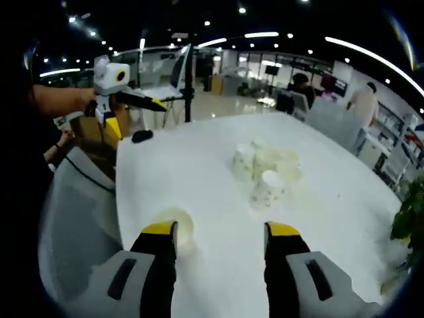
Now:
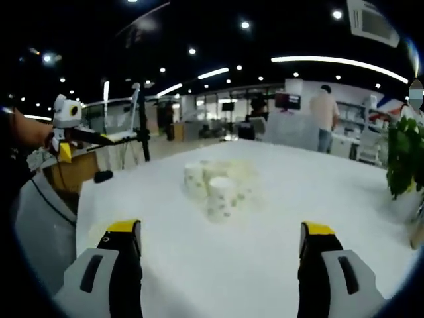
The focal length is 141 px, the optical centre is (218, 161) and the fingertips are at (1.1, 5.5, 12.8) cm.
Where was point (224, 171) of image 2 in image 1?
[274, 164]
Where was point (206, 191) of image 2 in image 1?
[252, 176]
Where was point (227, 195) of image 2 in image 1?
[274, 191]
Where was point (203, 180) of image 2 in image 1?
[252, 166]
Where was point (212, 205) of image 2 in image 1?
[257, 194]
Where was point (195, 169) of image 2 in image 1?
[246, 154]
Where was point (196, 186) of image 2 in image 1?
[244, 169]
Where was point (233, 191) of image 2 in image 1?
[280, 188]
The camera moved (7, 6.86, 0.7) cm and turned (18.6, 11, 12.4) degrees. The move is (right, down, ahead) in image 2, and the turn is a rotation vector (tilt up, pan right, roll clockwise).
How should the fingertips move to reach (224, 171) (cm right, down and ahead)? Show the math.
Same point in image 1: (274, 164)
Lens distortion: small
With the camera's turn undone = (274, 164) rotated by (-18.6, -11, -12.4) degrees = (251, 201)
Parallax in y = 201 - 171 = 30 px
Pixels from centre = 201 - 161 = 40 px
Depth = (focal length * move down - pixels from centre * move ahead) / parallax = (141 * 6.86 - 40 * 0.7) / 30 = (967.26 - 28) / 30 = 939.26 / 30 = 31.3 cm
Right of the camera ≈ 1.3 cm
Down from the camera ≈ 2.4 cm
From the fingertips = (right, down, depth) - fingertips = (1.3, 2.4, 31.3) - (1.1, 5.5, 12.8) = (0.2, -3.1, 18.5) cm
If I closed now, would that point be between the fingertips? no
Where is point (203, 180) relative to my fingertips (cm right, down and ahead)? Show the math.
Same point in image 1: (252, 166)
Lens distortion: small
With the camera's turn undone = (252, 166) rotated by (-18.6, -11, -12.4) degrees = (231, 208)
Parallax in x = 231 - 203 = 28 px
Pixels from centre = 231 - 218 = 13 px
Depth = (focal length * move right - pixels from centre * move ahead) / parallax = (141 * 7 - 13 * 0.7) / 28 = (987 - 9.1) / 28 = 977.9 / 28 = 34.9 cm
Right of the camera = (x - centre x) * depth / focal length = (203 - 218) * 34.9 / 141 = -3.7 cm
Down from the camera = (y - centre y) * depth / focal length = (180 - 161) * 34.9 / 141 = 4.7 cm
From the fingertips = (right, down, depth) - fingertips = (-3.7, 4.7, 34.9) - (1.1, 5.5, 12.8) = (-4.8, -0.8, 22.1) cm
If I closed now, would that point be between the fingertips? no
